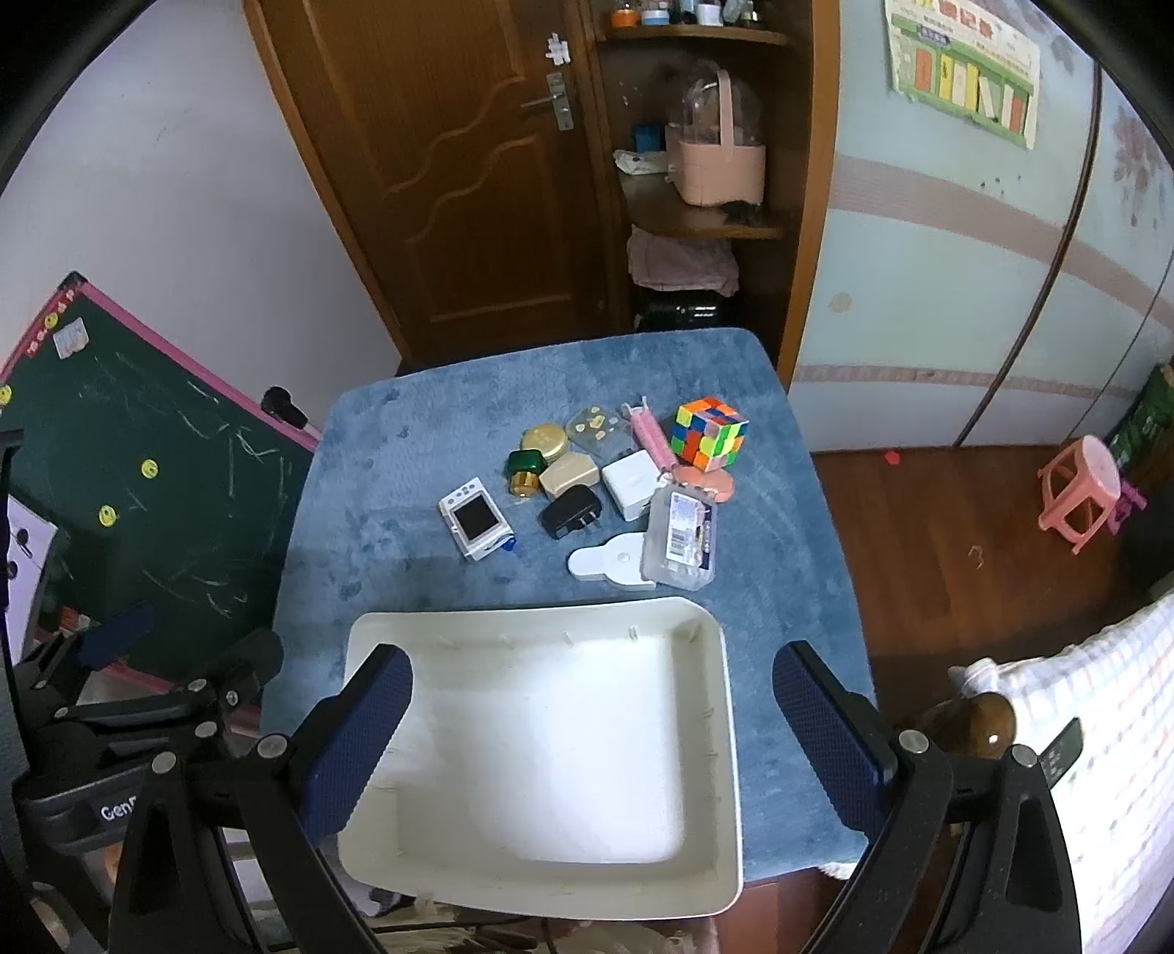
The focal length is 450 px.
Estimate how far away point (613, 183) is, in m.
1.06
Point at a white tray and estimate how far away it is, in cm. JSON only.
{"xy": [556, 770], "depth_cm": 35.6}
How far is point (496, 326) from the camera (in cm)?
155.6
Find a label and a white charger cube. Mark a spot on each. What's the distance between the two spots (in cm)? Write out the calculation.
Label: at (690, 518), depth ≈ 41.6 cm
White charger cube: at (633, 478), depth ≈ 45.9 cm
Difference in the image plane ≈ 6.4 cm
Depth difference = 45.9 − 41.6 = 4.3 cm
Distance = √(difference in the image plane² + depth difference²) = √(6.4² + 4.3²) = 7.7 cm
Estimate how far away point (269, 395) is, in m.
0.64
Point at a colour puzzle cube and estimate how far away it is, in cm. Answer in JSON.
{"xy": [706, 432], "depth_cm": 43.8}
